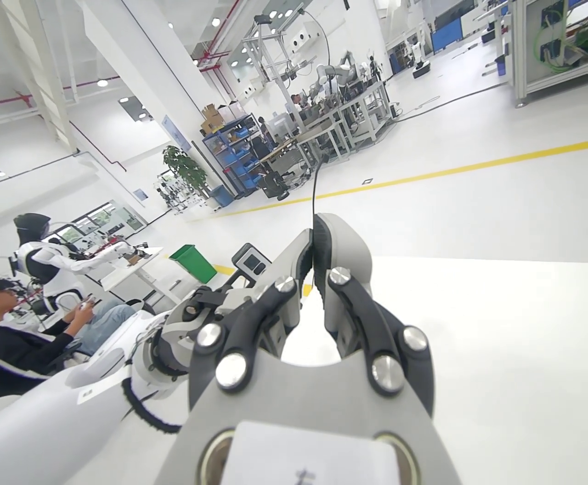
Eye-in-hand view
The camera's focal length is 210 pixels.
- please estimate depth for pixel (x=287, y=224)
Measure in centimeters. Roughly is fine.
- 271 centimeters or so.
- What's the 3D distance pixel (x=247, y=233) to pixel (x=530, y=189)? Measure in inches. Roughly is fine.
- 119 inches or so.
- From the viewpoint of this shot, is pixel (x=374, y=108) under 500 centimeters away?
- yes
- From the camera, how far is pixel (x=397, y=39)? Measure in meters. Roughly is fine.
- That's 5.07 meters.
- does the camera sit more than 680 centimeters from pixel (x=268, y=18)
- no
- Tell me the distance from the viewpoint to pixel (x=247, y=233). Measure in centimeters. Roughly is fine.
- About 312 centimeters.
